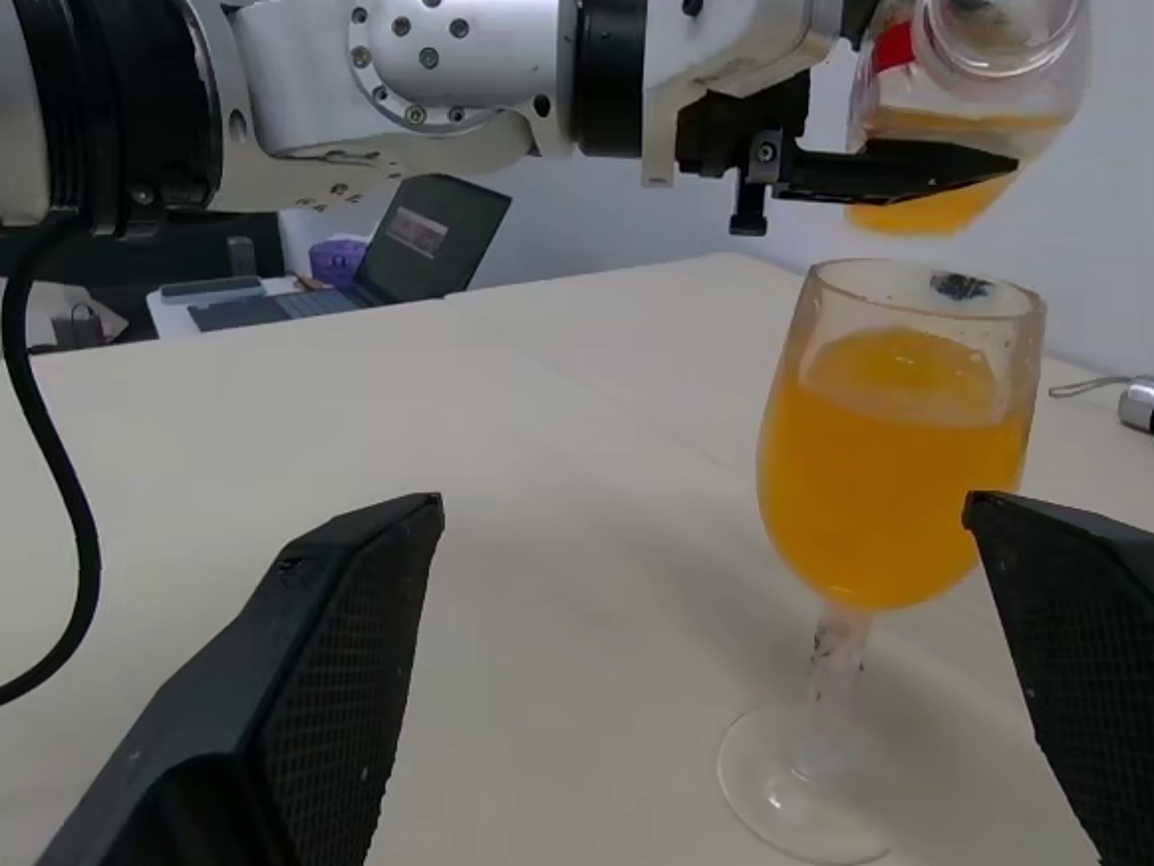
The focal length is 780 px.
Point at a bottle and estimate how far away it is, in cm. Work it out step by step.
Location: (978, 50)
Opposite edges: (853, 100), (1081, 100)
Size in the image = 1081 - 853 = 228 px
True size ~ 6.1 cm
Distance = focal length * true size / size in the image = 780 * 6.1 / 228 = 20.9 cm
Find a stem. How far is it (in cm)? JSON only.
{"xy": [823, 755], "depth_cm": 27.9}
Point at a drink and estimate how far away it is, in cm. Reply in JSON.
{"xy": [888, 428], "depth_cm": 18.9}
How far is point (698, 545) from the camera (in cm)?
39.9
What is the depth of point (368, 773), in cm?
7.5
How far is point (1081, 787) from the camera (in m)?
0.078
